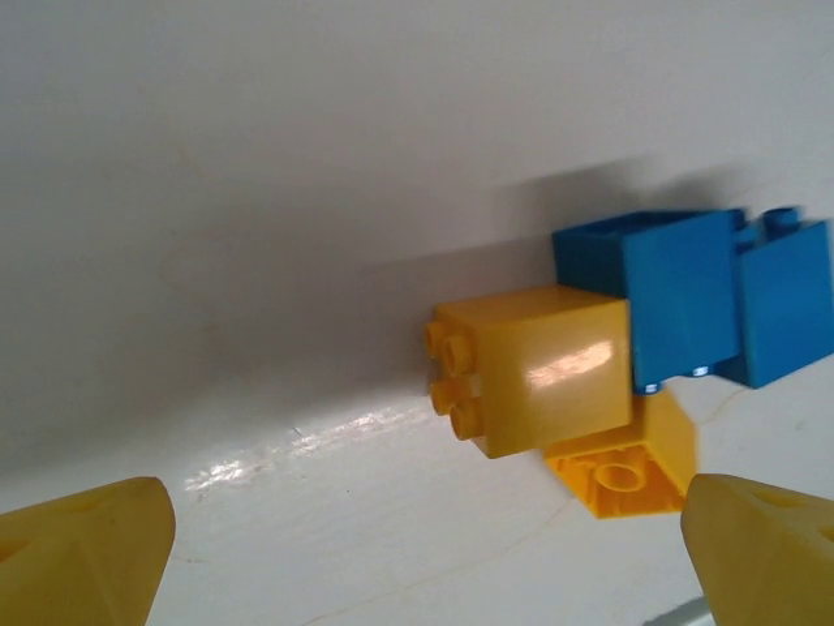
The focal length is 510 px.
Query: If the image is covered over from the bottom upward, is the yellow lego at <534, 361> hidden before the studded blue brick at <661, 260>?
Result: yes
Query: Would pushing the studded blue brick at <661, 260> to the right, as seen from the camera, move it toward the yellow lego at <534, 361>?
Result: no
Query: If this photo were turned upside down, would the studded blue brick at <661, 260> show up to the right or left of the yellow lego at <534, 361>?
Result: left
